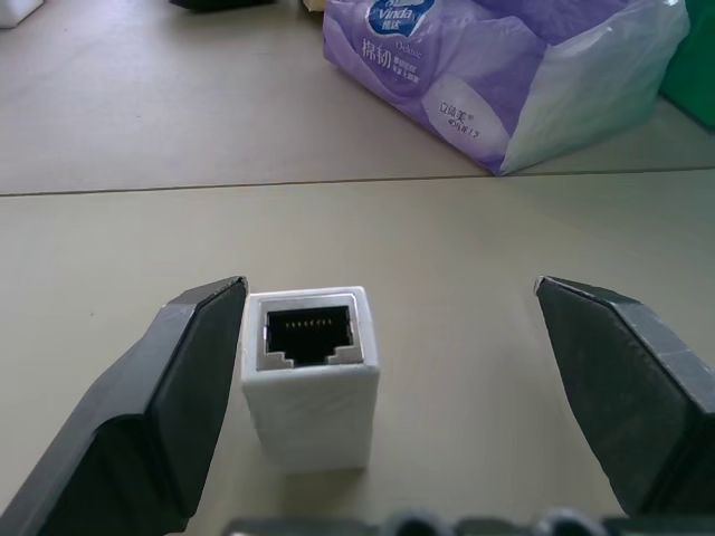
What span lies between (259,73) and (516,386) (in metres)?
0.20

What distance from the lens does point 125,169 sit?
164 millimetres

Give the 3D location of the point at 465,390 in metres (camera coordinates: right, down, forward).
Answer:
(0.024, 0.027, 0.099)

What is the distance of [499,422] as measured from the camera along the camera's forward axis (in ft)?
0.30

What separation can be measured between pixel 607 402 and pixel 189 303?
0.08 m

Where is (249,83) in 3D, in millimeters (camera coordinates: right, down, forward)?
(-53, -92, 217)

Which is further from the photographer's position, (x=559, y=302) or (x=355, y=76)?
(x=355, y=76)

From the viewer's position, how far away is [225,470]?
90mm

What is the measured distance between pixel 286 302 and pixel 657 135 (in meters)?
0.19

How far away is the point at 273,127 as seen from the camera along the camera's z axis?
0.612ft

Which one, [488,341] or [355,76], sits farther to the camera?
[355,76]

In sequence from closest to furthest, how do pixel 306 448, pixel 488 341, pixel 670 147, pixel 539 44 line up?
pixel 306 448
pixel 488 341
pixel 539 44
pixel 670 147

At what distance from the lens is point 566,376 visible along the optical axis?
9.0 centimetres

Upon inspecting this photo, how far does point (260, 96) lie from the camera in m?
0.21

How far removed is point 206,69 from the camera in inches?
9.00

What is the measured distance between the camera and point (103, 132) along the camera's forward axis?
183 millimetres

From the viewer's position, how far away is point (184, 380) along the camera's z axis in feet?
0.23

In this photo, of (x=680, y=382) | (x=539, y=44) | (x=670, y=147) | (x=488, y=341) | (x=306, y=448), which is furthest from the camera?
(x=670, y=147)

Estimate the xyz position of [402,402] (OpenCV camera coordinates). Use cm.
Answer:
(1.0, 3.0, 10.0)

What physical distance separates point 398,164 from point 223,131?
0.248 feet

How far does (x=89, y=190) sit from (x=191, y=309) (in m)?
0.10

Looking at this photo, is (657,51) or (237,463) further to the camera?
(657,51)
